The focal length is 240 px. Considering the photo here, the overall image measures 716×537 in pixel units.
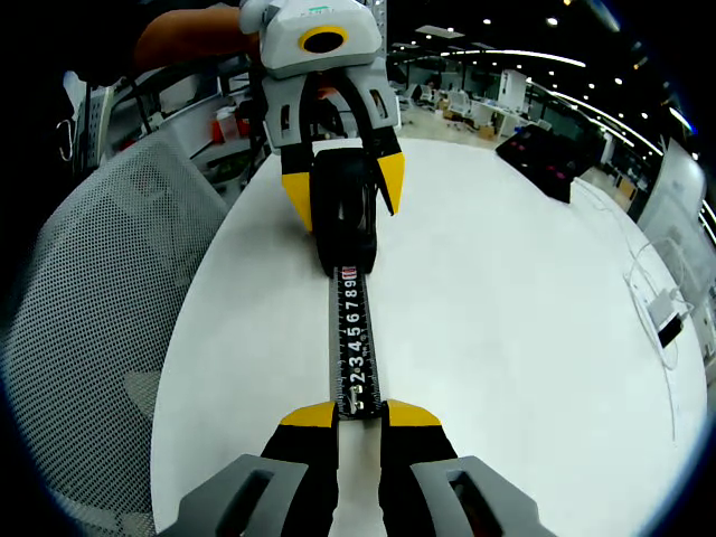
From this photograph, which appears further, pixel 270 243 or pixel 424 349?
pixel 270 243

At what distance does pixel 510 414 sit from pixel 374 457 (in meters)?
0.092

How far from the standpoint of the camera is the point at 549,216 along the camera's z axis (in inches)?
10.56

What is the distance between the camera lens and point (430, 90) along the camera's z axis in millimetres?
3348

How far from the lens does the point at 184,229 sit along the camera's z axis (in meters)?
0.219

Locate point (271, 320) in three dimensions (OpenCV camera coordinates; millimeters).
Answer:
(-66, 27, 165)

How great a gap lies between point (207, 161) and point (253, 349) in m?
1.165

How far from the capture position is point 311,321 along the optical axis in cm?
16.5

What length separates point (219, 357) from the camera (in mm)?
144

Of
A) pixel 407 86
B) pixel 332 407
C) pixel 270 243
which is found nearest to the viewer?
pixel 332 407

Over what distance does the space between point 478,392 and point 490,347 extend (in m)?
0.036

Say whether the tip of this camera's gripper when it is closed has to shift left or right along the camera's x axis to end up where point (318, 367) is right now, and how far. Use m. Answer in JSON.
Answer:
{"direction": "left", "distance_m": 0.031}

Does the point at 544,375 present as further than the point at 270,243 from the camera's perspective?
No

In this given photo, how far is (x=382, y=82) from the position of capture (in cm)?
12.3

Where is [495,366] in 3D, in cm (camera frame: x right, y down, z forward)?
(9.4, 5.7, 13.8)

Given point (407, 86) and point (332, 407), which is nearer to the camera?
point (332, 407)

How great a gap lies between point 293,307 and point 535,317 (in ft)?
0.659

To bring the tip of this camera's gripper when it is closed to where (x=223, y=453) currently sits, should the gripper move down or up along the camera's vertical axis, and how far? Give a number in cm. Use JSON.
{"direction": "down", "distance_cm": 4.3}

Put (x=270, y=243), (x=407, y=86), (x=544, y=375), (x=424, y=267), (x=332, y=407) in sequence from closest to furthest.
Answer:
(x=332, y=407) → (x=544, y=375) → (x=424, y=267) → (x=270, y=243) → (x=407, y=86)

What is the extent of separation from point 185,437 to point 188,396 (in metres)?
0.032

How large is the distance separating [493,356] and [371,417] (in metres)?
0.096

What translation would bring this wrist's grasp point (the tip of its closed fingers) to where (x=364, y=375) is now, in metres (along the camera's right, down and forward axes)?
(-0.002, -0.011, 0.001)

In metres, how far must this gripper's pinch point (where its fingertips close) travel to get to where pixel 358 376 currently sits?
0.011

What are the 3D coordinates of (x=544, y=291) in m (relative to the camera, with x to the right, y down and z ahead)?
(0.178, 0.007, 0.179)

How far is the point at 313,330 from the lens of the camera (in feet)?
0.526

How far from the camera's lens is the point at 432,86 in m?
3.322

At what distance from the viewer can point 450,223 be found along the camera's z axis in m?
0.238
